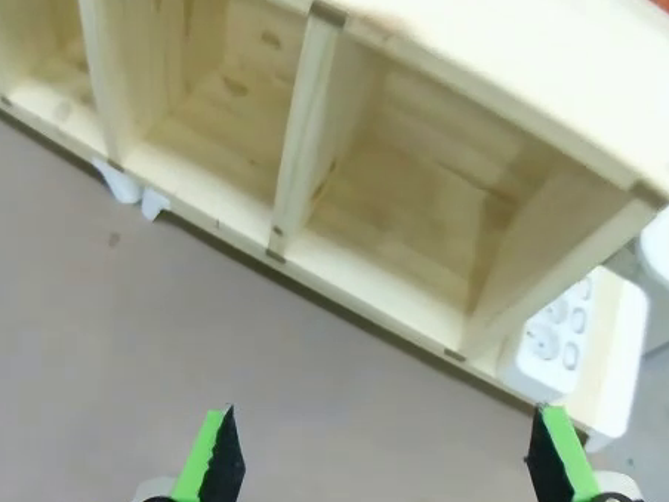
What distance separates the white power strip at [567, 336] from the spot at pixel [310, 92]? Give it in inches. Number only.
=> 13.5
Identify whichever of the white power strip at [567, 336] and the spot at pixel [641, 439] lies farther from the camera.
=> spot at pixel [641, 439]
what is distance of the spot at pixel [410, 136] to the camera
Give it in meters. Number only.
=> 0.545
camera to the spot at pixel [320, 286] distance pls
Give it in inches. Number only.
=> 19.7
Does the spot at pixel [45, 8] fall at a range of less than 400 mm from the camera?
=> No
